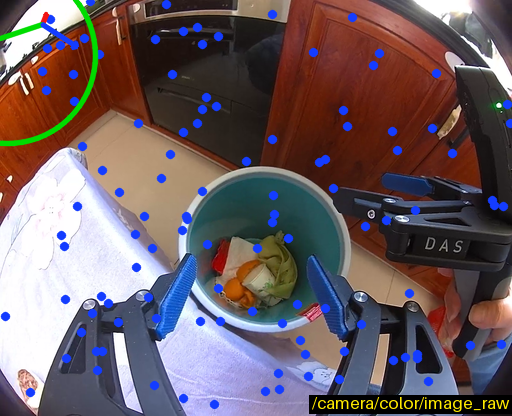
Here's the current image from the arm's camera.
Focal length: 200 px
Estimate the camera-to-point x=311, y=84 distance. It's about 0.329 m away.
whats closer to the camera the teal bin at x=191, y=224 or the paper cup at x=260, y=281 The teal bin, it seems.
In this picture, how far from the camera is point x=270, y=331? 0.190 m or so.
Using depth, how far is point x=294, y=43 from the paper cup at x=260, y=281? Approximately 0.486 m.
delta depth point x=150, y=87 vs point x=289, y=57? 0.309 m, approximately.
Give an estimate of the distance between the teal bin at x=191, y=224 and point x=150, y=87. About 0.699 m apart.
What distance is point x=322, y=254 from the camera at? The camera is 0.314 m from point x=322, y=254.
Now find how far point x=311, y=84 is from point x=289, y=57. Best guess: 0.074 m.
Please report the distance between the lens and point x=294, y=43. Its depth is about 0.269 m.
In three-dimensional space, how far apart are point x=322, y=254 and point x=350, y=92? Roughly 0.313 m.
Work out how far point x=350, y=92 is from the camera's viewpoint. Maybe 0.295 m.
